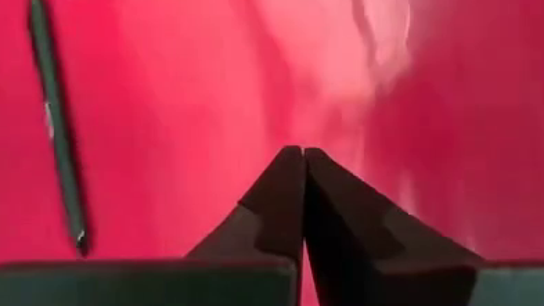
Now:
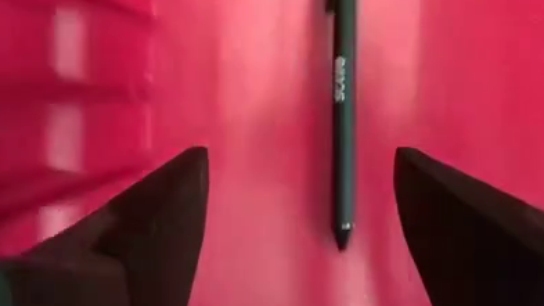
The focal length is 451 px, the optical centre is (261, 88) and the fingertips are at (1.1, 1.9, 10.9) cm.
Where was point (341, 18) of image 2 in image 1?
[42, 71]
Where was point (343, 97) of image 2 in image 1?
[55, 133]
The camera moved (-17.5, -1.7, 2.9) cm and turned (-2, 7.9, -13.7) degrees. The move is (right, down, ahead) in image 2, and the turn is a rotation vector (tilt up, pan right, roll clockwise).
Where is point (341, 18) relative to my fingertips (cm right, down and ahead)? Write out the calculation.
In image 1: (42, 71)
Lens distortion: small
With the camera's turn undone = (42, 71) rotated by (2, -7.9, 13.7) degrees = (-28, -10)
Shift in x = -28 - 341 = -369 px
Pixels from centre = -28 - 261 = -289 px
Depth = (focal length × move right - pixels from centre × move ahead) / shift = (451 × (-17.5) - (-289) × 2.9) / (-369) = (-7892.5 - (-838.1)) / (-369) = -7054.4 / (-369) = 19.1 cm
Right of the camera = (x - centre x) × depth / focal length = (341 - 261) × 19.1 / 451 = 3.4 cm
Down from the camera = (y - centre y) × depth / focal length = (18 - 88) × 19.1 / 451 = -3.0 cm
From the fingertips = (right, down, depth) - fingertips = (3.4, -3.0, 19.1) - (1.1, 1.9, 10.9) = (2.3, -4.9, 8.2) cm
If I closed now, would that point be between the fingertips? no
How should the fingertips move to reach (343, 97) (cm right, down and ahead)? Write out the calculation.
In image 1: (55, 133)
Lens distortion: small
With the camera's turn undone = (55, 133) rotated by (2, -7.9, 13.7) degrees = (-28, 59)
Shift in x = -28 - 343 = -371 px
Pixels from centre = -28 - 261 = -289 px
Depth = (focal length × move right - pixels from centre × move ahead) / shift = (451 × (-17.5) - (-289) × 2.9) / (-371) = (-7892.5 - (-838.1)) / (-371) = -7054.4 / (-371) = 19.0 cm
Right of the camera = (x - centre x) × depth / focal length = (343 - 261) × 19.0 / 451 = 3.5 cm
Down from the camera = (y - centre y) × depth / focal length = (97 - 88) × 19.0 / 451 = 0.4 cm
From the fingertips = (right, down, depth) - fingertips = (3.5, 0.4, 19.0) - (1.1, 1.9, 10.9) = (2.4, -1.5, 8.1) cm
If I closed now, would that point be between the fingertips? no
